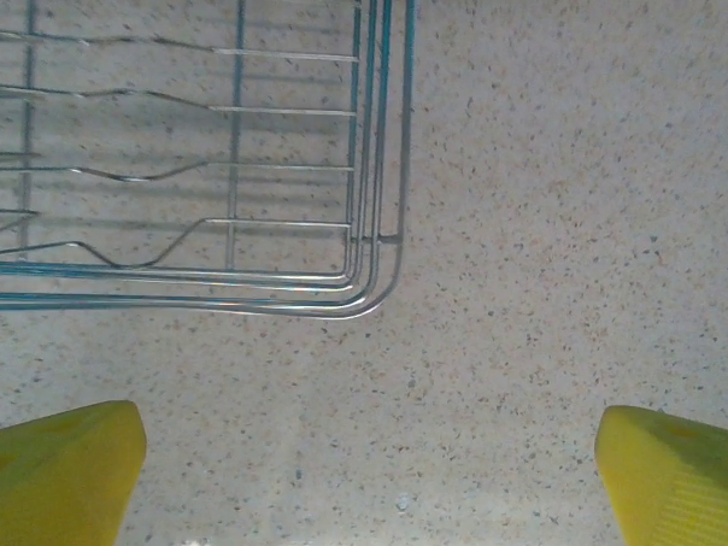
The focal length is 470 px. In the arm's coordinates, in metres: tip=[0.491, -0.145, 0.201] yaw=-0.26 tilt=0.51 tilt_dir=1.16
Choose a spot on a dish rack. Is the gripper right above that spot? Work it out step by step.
Dish rack: pixel (194, 133)
Going straight down, the gripper lands at: (344, 323)
Error right in the image ≈ -0.088 m
Error up in the image ≈ 0.111 m
Image right, in the arm's axes = (cos(yaw), sin(yaw)) = (cos(-0.26), sin(-0.26)) = (0.966, -0.257)
Image up, in the arm's axes = (-sin(yaw), cos(yaw)) = (0.257, 0.966)
Move = error right * image right + error up * image up = -0.088 * (0.966, -0.257) + 0.111 * (0.257, 0.966) = (-0.056, 0.130) m
Target = tip + move = (0.491, -0.145) + (-0.056, 0.130) = (0.435, -0.015) m
Distance to move = sqrt((-0.056)^2 + 0.130^2) = 0.142 m
Lined up (within 0.02 m)? 0.142 >= 0.02, so no
